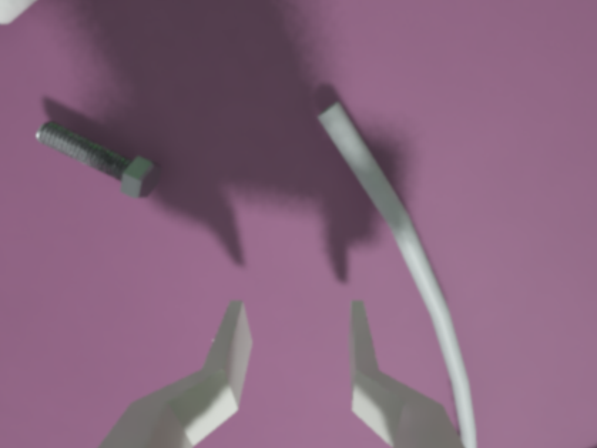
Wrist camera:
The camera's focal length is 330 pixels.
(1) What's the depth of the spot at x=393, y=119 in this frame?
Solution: 89 millimetres.
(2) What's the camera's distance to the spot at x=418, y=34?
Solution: 77 millimetres.
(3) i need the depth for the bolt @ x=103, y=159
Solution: 105 millimetres.
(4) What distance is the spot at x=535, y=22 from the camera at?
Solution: 71 millimetres.
